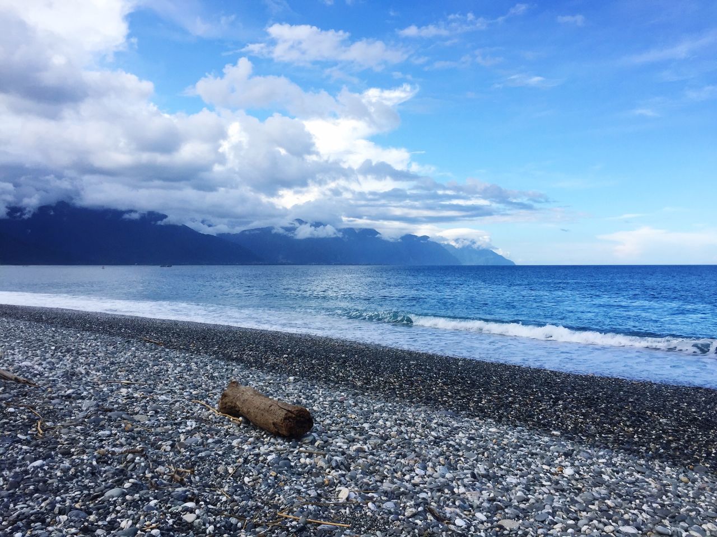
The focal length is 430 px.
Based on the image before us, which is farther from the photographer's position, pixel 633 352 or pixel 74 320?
pixel 74 320

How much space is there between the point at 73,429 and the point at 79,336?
1476 cm

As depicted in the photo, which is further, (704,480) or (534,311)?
(534,311)

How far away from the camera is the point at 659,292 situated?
71.8 metres

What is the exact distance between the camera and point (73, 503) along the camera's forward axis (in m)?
5.67

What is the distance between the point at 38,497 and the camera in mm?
5703

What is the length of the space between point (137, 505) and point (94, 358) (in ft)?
35.7

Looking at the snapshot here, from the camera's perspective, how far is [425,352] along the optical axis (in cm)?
2159

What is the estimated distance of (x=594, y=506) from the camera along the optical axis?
6738 mm

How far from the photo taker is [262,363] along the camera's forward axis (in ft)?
54.5

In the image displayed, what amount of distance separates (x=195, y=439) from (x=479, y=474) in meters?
5.24

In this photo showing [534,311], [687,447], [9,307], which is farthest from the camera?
[534,311]

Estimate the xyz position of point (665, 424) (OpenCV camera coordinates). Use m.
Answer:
(7.97, 4.05, 11.20)

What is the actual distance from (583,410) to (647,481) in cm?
444

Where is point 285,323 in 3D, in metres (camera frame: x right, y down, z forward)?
(-5.63, 4.21, 33.28)

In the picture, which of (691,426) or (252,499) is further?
(691,426)

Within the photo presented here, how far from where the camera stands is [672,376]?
18.2 meters

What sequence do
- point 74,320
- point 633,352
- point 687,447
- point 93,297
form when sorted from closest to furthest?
point 687,447
point 633,352
point 74,320
point 93,297

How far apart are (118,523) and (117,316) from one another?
1206 inches

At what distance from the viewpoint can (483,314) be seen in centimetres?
4138

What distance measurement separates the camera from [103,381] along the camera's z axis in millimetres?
11680

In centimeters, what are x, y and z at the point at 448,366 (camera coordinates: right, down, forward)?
(364, 393, 1736)

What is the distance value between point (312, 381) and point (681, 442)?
991cm
